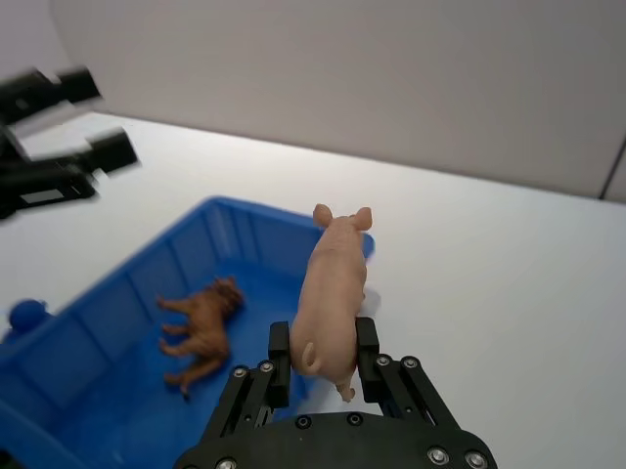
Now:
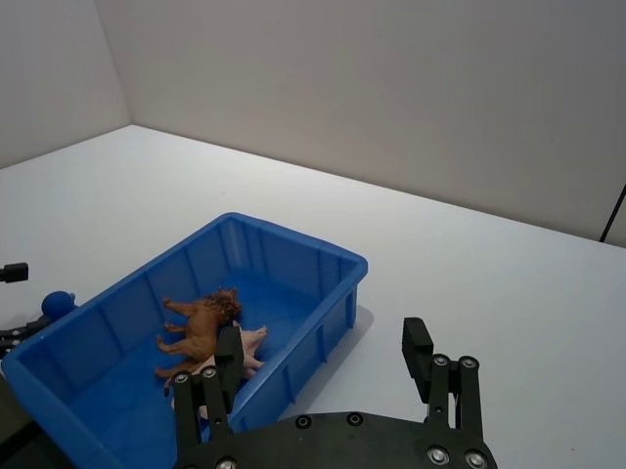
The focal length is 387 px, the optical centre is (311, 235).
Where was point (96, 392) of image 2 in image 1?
[82, 409]
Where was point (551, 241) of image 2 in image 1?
[553, 205]
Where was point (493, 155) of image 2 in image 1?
[488, 118]
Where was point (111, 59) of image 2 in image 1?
[62, 39]
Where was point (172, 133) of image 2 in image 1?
[139, 118]
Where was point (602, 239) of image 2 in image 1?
[601, 196]
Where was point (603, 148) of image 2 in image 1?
[606, 101]
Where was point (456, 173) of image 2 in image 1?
[449, 140]
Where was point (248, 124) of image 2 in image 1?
[222, 103]
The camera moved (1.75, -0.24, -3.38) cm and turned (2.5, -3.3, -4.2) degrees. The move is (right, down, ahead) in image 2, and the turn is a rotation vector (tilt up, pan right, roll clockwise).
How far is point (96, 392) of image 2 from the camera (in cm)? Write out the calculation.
Same point in image 1: (82, 409)
Lens distortion: small
With the camera's turn undone = (82, 409) rotated by (-2.5, 3.3, 4.2) degrees = (95, 407)
Shift in y = 407 − 392 = 15 px
Pixels from centre = 407 − 235 = 172 px
Depth = (focal length × move down − pixels from centre × move ahead) / shift = (387 × (-0.24) − 172 × (-3.38)) / 15 = (-92.88 − (-581.36)) / 15 = 488.48 / 15 = 32.6 cm
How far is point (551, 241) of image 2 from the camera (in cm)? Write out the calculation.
Same point in image 1: (553, 205)
Lens distortion: small
With the camera's turn undone = (553, 205) rotated by (-2.5, 3.3, 4.2) degrees = (586, 240)
Shift in x = 586 − 551 = 35 px
Pixels from centre = 586 − 311 = 275 px
Depth = (focal length × move right − pixels from centre × move ahead) / shift = (387 × 1.75 − 275 × (-3.38)) / 35 = (677.25 − (-929.5)) / 35 = 1606.75 / 35 = 45.9 cm
